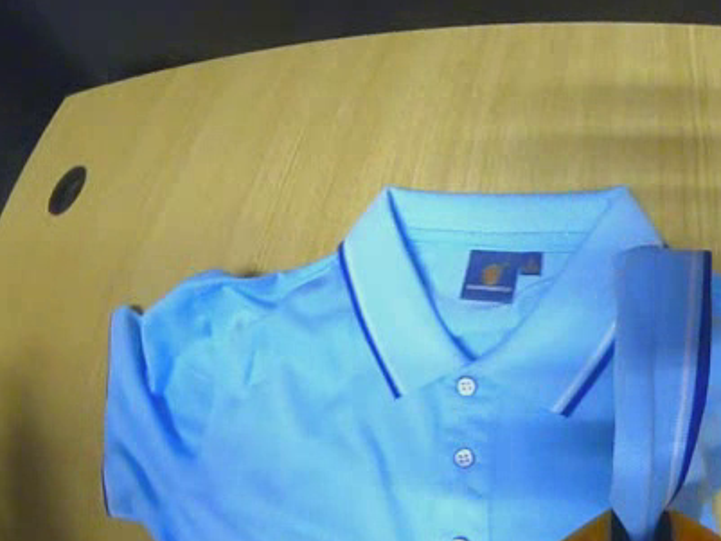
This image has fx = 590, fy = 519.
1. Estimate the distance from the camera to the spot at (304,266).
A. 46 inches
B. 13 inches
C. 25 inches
B.
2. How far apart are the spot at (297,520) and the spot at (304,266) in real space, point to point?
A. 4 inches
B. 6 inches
B.
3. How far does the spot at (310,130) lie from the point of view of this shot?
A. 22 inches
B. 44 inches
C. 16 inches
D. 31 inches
C.
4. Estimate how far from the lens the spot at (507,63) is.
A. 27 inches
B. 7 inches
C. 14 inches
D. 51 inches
C.
